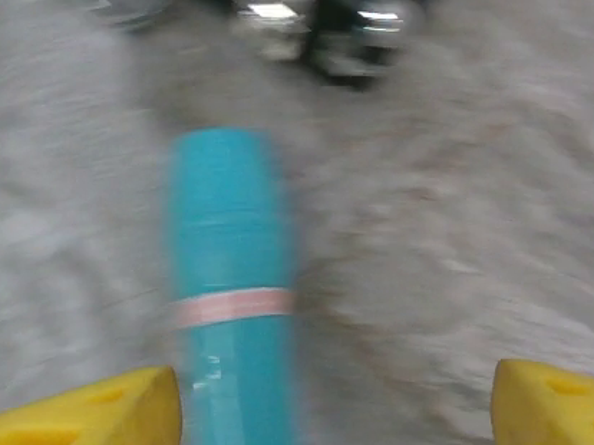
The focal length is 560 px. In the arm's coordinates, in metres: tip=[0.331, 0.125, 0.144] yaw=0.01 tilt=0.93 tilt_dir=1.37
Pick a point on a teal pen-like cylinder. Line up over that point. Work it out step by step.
Teal pen-like cylinder: at (231, 239)
Going straight down, the gripper lands at: (255, 422)
Error right in the picture ≈ -0.011 m
Error up in the picture ≈ 0.057 m
Picture right, in the arm's axes = (cos(yaw), sin(yaw)) = (cos(0.01), sin(0.01)) = (1.000, 0.010)
Picture up, in the arm's axes = (-sin(yaw), cos(yaw)) = (-0.010, 1.000)
Move = error right * picture right + error up * picture up = -0.011 * (1.000, 0.010) + 0.057 * (-0.010, 1.000) = (-0.012, 0.057) m
New position = tip + move = (0.331, 0.125) + (-0.012, 0.057) = (0.319, 0.182) m
Distance to move = sqrt((-0.012)^2 + 0.057^2) = 0.058 m
Lined up before moving (within 0.02 m)? 0.058 >= 0.02, so no
